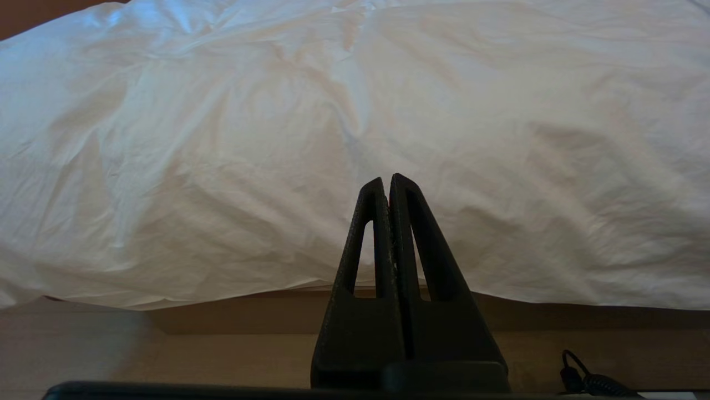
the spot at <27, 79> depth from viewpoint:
51 cm
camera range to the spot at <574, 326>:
79 cm
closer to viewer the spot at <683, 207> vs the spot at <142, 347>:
the spot at <683, 207>
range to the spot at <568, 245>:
39 cm
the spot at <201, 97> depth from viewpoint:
45 cm
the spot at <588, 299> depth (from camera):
41 cm
